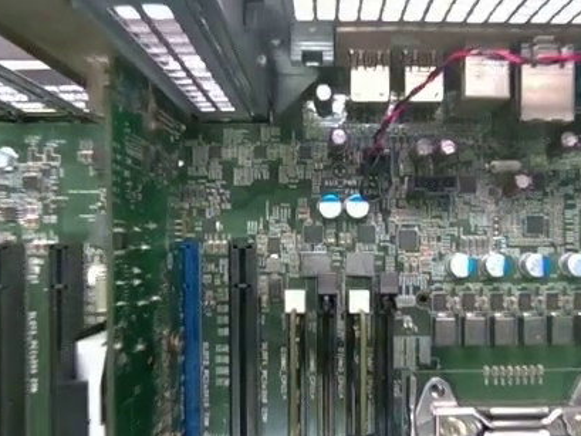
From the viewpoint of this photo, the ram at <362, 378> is 19.4 centimetres away.
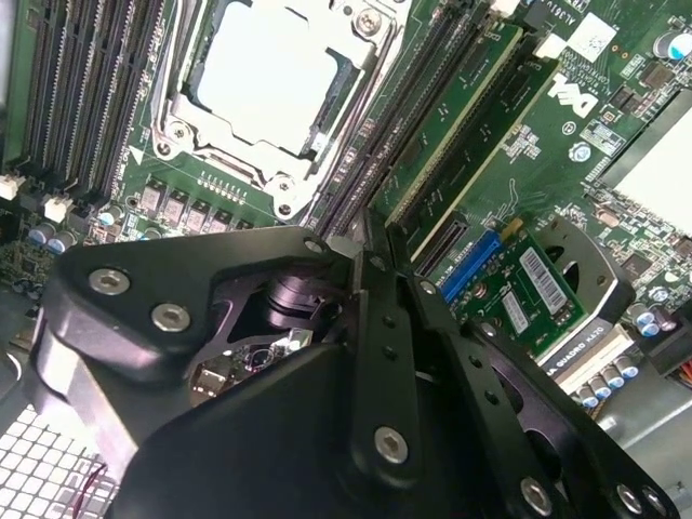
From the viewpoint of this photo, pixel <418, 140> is 16.5 centimetres away.
